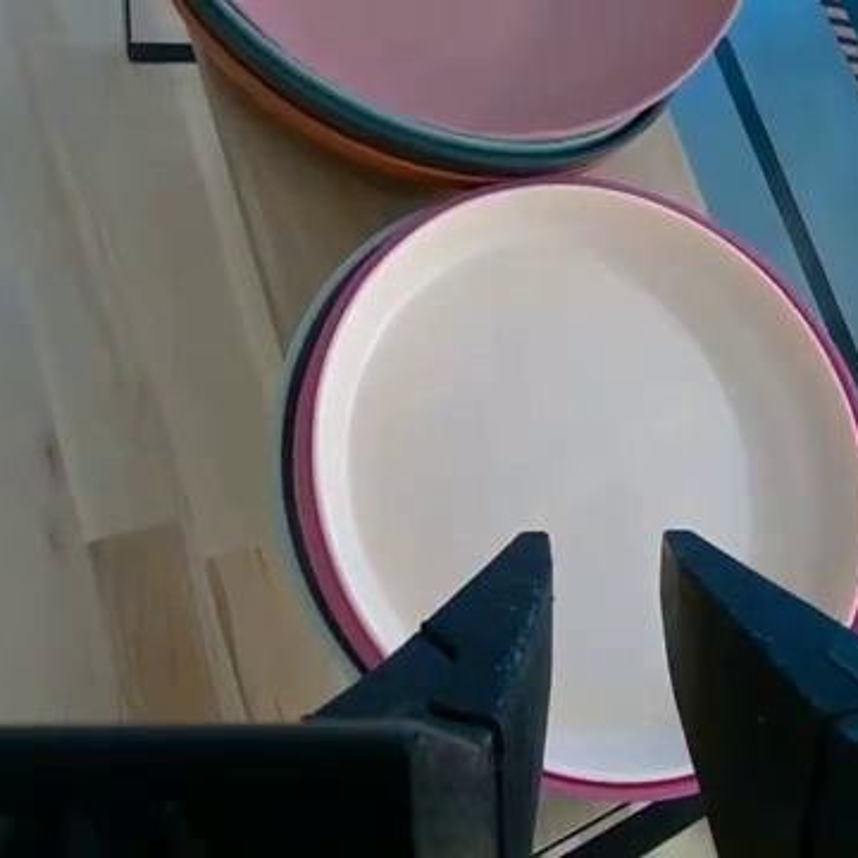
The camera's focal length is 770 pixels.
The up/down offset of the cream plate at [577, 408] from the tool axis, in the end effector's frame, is 1.1 inches down.
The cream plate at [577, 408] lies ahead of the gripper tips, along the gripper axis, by 6.0 inches.
